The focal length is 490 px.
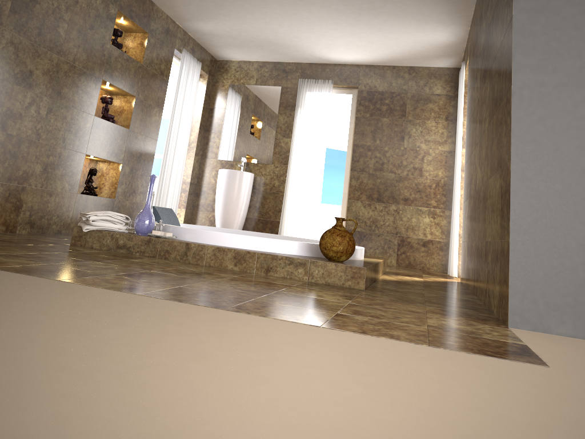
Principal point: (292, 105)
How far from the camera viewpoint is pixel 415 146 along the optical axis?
613 centimetres

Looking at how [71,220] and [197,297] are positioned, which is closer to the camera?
[197,297]

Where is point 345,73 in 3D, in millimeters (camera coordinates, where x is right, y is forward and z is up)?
(706, 6600, 433)

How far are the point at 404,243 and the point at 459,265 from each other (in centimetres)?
66

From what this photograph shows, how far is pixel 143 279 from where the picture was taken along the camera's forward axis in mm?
2132

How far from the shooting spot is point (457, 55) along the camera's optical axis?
19.2 feet

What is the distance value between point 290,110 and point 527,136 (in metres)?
4.53

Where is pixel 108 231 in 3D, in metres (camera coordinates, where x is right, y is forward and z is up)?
(-1.24, 3.32, -0.85)

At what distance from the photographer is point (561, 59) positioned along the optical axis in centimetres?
231

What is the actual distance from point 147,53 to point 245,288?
12.1 feet

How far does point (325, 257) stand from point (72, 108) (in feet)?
8.50

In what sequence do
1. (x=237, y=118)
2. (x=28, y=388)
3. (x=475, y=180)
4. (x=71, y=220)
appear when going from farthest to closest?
(x=237, y=118) → (x=71, y=220) → (x=475, y=180) → (x=28, y=388)

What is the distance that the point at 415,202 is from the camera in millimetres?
5952

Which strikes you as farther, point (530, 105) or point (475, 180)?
point (475, 180)

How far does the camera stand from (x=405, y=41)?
18.5 feet

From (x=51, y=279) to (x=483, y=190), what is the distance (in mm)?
2543

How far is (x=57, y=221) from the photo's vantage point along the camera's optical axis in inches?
165

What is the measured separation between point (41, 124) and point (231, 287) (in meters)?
2.53

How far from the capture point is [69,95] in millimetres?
4232

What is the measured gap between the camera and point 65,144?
13.9 feet

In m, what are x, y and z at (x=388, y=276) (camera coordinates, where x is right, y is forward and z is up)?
(0.80, 4.10, -1.42)

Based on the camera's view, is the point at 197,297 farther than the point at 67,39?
No

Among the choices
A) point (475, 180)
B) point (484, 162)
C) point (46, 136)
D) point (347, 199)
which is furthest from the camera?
point (347, 199)
